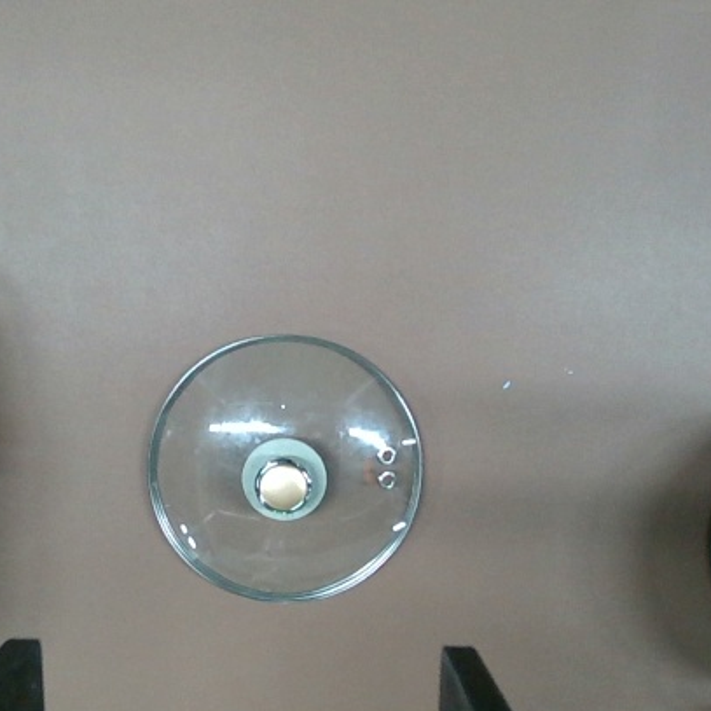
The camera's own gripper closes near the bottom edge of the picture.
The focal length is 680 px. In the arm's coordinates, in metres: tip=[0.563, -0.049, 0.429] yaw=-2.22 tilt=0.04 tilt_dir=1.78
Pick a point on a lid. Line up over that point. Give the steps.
Lid: at (285, 467)
Spot straight below the gripper: (286, 442)
Offset right in the image ≈ -0.001 m
Offset up in the image ≈ -0.017 m
Image right, in the arm's axes = (cos(yaw), sin(yaw)) = (cos(-2.22), sin(-2.22)) = (-0.605, -0.797)
Image up, in the arm's axes = (-sin(yaw), cos(yaw)) = (0.797, -0.605)
Move = offset right × image right + offset up × image up = -0.001 × (-0.605, -0.797) + (-0.017) × (0.797, -0.605) = (-0.013, 0.011) m
Target = tip + move = (0.563, -0.049) + (-0.013, 0.011) = (0.550, -0.038) m
Length of the move = √((-0.013)² + 0.011²) = 0.017 m
Already lined up (within 0.02 m)? 0.017 < 0.02, so yes
